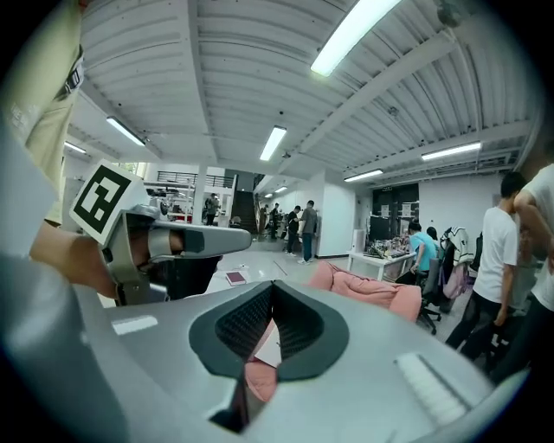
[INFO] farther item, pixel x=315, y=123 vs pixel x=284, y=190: pixel x=284, y=190
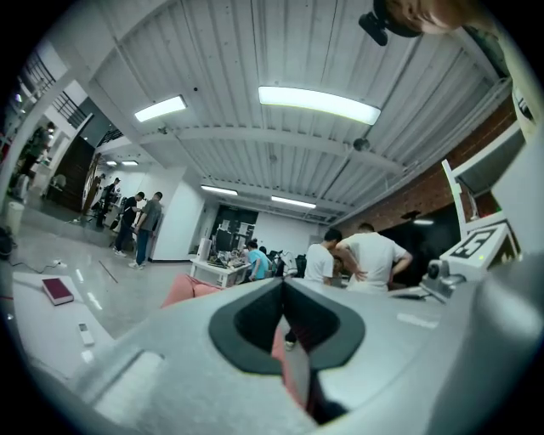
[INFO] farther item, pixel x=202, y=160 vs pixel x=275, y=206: pixel x=275, y=206
